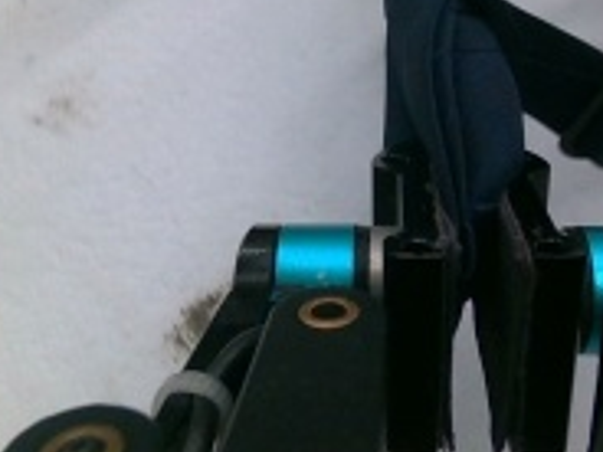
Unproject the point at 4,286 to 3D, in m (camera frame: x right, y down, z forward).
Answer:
(-0.066, 0.013, 0.170)

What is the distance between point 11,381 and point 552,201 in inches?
4.73

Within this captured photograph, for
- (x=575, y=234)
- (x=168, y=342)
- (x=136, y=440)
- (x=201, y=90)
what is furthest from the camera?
(x=201, y=90)

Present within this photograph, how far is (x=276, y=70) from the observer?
0.570 ft

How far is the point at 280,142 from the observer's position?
0.166 metres

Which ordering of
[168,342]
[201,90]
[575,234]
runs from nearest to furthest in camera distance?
[575,234]
[168,342]
[201,90]

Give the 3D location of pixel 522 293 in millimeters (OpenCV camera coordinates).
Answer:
(25, 8, 79)

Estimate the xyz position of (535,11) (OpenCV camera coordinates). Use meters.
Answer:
(0.056, -0.052, 0.162)

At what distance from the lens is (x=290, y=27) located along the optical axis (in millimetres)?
177

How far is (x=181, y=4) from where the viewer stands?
7.41 inches

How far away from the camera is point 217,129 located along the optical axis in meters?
0.172

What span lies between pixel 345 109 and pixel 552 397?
0.319ft

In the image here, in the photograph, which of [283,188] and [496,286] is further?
[283,188]

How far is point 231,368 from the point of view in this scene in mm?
75

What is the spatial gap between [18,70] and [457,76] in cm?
13.7

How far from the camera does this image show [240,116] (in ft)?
0.563

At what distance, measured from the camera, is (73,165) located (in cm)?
17.7

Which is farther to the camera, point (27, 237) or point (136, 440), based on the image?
point (27, 237)

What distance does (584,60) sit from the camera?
10.8 centimetres

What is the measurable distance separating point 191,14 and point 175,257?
66 millimetres

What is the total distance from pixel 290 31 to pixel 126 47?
4.3 cm
